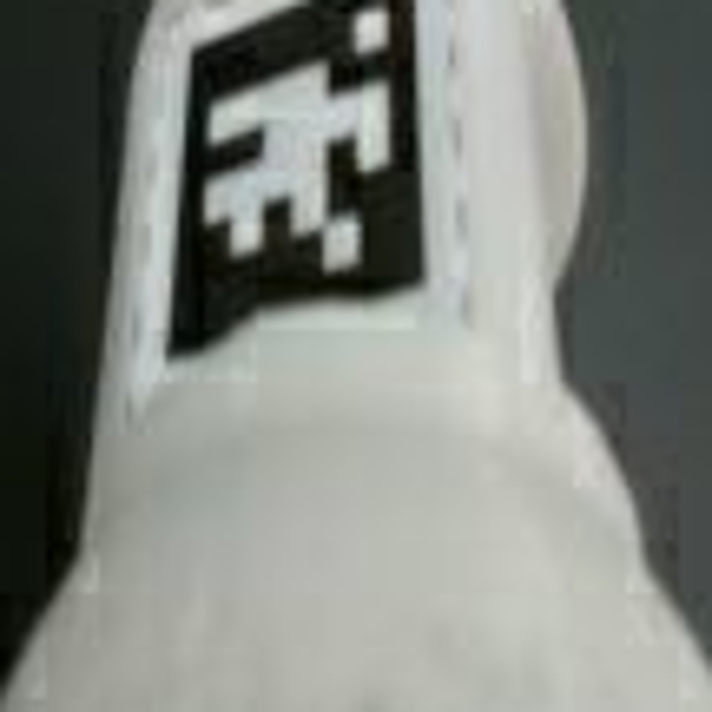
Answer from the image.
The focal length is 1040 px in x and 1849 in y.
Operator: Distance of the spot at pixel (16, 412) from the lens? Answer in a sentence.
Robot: The estimated depth of the spot at pixel (16, 412) from the camera is 6.5 inches.
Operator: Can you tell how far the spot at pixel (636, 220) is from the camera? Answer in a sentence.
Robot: The spot at pixel (636, 220) lies at roughly 8.1 inches from the camera.
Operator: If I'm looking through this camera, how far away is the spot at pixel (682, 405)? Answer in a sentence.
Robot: In camera coordinates, the spot at pixel (682, 405) has a depth of 7.9 inches.
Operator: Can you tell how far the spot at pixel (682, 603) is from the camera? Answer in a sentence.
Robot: Seen from the camera, the spot at pixel (682, 603) lies at a depth of 7.6 inches.
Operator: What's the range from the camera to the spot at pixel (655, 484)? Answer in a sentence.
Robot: The spot at pixel (655, 484) sits 7.7 inches from the camera.
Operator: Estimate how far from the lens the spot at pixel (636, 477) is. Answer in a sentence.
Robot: The spot at pixel (636, 477) has a depth from the camera of 7.7 inches.
